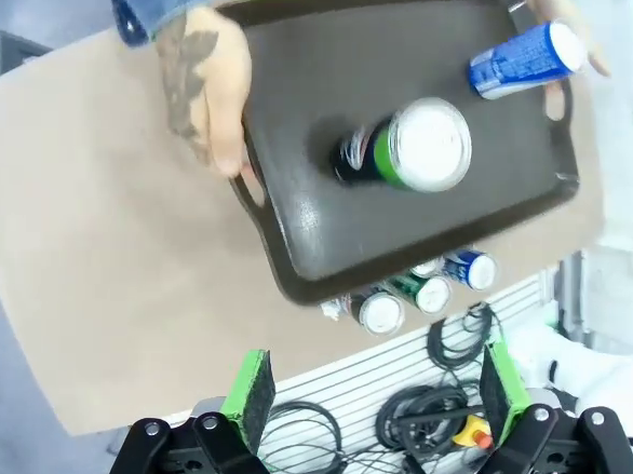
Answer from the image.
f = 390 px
larger camera distance the spot at (110,46) or the spot at (72,443): spot at (72,443)
the tray at (327,222) distance to camera (centimeters): 41.1
distance from camera to the spot at (211,326) (centimeters): 55.9
the tray at (327,222) distance from the spot at (72,443) (centimeters): 174.2
additional distance the spot at (541,278) beyond the spot at (617,374) (centimeters): 32.3
the spot at (452,217) depth value (centimeters): 45.2
measured depth of the spot at (92,224) (centimeters): 49.6
